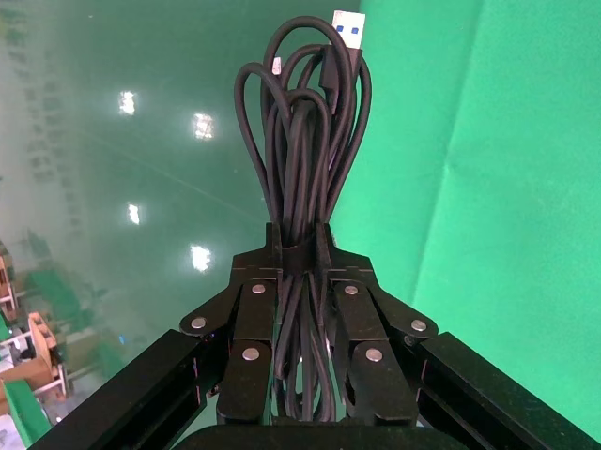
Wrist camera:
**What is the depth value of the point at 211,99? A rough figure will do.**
about 54 cm

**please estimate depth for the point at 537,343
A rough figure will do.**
about 36 cm

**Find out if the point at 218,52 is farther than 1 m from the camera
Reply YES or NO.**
NO

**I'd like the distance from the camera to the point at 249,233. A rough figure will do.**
about 57 cm

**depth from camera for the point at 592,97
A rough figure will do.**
about 29 cm

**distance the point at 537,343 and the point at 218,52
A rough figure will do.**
about 46 cm

